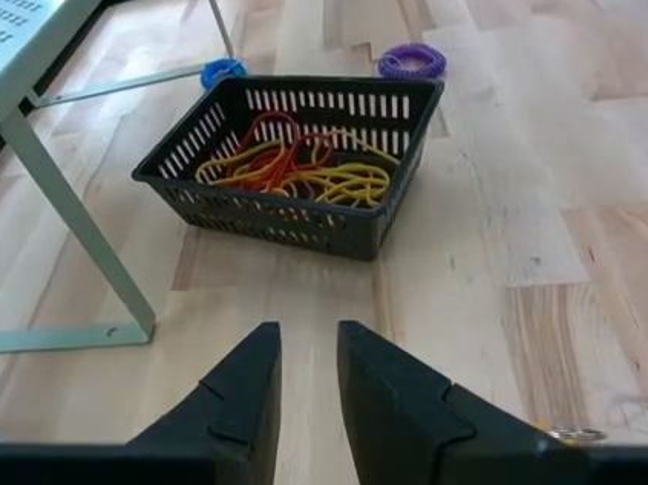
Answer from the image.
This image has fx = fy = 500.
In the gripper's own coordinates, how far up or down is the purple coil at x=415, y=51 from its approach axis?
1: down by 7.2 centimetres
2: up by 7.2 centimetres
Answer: 2
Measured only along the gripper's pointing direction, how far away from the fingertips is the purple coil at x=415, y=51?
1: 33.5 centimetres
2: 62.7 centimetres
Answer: 1
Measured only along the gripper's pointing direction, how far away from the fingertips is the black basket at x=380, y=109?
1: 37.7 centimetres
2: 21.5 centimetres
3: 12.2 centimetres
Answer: 2
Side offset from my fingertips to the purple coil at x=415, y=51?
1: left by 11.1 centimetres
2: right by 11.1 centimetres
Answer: 2
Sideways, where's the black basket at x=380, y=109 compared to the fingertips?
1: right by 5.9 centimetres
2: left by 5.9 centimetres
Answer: 1
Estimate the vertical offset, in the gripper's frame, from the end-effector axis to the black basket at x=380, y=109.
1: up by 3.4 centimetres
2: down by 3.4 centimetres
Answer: 1
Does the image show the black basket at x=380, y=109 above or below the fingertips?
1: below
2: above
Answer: 2
